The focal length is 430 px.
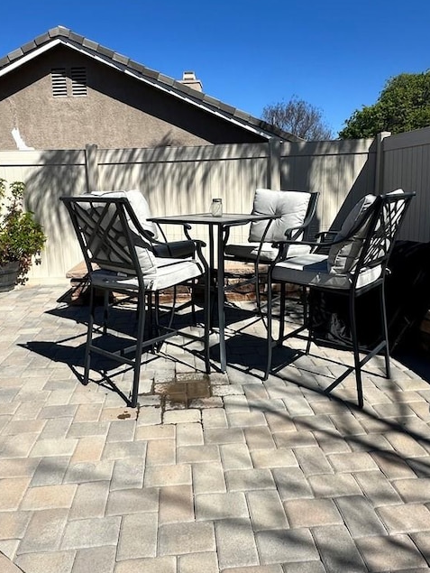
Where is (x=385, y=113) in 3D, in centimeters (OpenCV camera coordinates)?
(928, -944, 2276)

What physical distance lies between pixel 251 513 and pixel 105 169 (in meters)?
4.91

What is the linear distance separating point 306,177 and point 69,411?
4152 mm

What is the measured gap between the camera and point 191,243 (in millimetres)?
3122

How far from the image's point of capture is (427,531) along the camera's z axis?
4.93 ft

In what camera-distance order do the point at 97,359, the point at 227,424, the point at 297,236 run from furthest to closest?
the point at 297,236
the point at 97,359
the point at 227,424

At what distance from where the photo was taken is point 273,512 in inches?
64.0

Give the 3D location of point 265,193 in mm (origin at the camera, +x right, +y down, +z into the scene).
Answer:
(538, -992, 4504)

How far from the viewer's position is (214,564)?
4.63 ft

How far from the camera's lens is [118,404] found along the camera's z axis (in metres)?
2.51

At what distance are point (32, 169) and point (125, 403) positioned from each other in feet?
13.9

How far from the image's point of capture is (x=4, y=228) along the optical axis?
5.37m

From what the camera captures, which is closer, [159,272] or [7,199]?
[159,272]

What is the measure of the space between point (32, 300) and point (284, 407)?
3645 mm

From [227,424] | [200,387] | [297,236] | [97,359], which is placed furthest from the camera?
[297,236]

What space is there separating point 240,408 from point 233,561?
102 cm

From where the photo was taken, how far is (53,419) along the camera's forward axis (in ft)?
7.75

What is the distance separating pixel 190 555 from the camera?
1450 millimetres

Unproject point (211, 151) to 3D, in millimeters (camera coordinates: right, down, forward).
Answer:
(-46, -1752, 5468)

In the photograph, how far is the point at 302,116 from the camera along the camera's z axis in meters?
26.7

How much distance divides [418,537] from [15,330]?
348cm

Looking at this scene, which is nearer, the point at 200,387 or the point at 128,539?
the point at 128,539
